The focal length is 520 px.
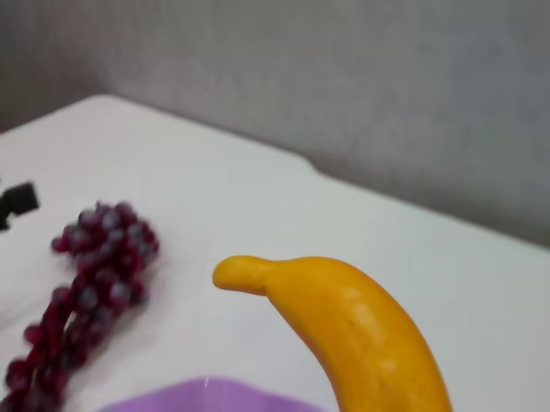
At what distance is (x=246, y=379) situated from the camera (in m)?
0.393

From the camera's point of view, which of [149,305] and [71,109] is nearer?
[149,305]

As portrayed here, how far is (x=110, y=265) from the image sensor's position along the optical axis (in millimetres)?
441

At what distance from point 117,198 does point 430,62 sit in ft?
1.225

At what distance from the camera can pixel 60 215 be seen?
58.1 cm

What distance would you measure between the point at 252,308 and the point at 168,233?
0.476ft

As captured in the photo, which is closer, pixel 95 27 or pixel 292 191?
pixel 292 191

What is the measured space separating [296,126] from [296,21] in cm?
13.4

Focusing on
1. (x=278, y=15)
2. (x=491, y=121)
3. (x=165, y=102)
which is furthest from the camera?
(x=165, y=102)

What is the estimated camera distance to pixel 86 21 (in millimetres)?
843

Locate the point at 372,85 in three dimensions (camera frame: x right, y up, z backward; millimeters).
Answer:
(100, 134, -571)

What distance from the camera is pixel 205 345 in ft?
1.381

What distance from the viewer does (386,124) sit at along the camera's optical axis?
1.921ft

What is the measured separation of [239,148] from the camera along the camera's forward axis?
699 mm

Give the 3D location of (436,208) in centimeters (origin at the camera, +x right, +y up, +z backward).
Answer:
(17.8, -0.1, -59.9)

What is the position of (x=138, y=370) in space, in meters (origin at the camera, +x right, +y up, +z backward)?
(-0.109, -0.126, -0.404)

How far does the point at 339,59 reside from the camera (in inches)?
22.93

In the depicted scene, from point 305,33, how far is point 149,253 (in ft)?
1.000

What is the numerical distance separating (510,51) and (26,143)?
0.617 meters

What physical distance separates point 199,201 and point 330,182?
155 millimetres

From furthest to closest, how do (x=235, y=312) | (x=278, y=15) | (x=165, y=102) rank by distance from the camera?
(x=165, y=102) → (x=278, y=15) → (x=235, y=312)

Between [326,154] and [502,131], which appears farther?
[326,154]

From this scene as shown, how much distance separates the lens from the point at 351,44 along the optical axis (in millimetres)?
563
